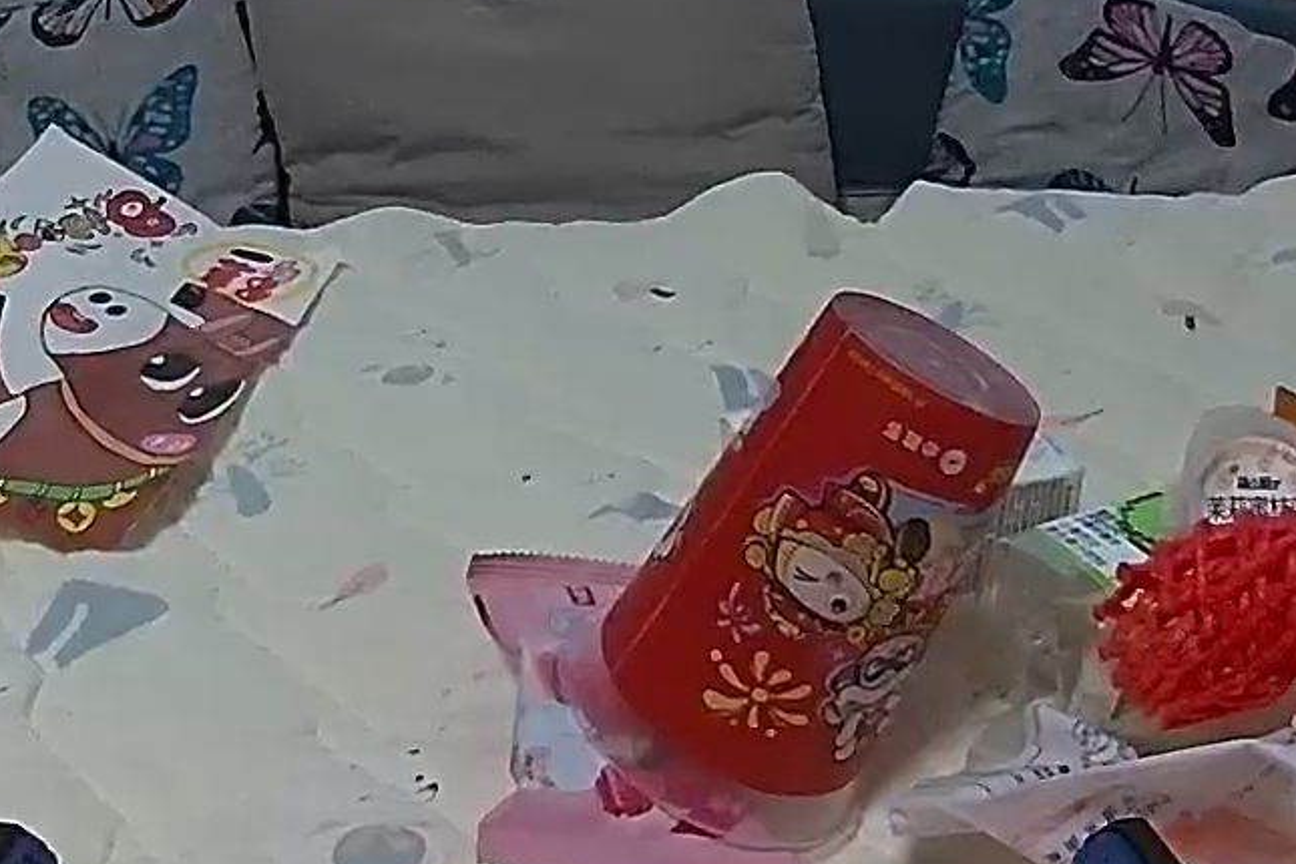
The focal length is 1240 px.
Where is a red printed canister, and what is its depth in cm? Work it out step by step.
Pixel: (796, 591)
Opposite edges: (707, 474), (937, 622)
Size in pixels = √((937 − 707)² + (622 − 474)²) = 274 px
True size ≈ 6.3 cm
Depth = focal length × true size ÷ size in pixels = 1240 × 6.3 ÷ 274 = 28.5 cm
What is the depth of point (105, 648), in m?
0.393
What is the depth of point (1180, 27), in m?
1.183
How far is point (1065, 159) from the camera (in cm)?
121.5
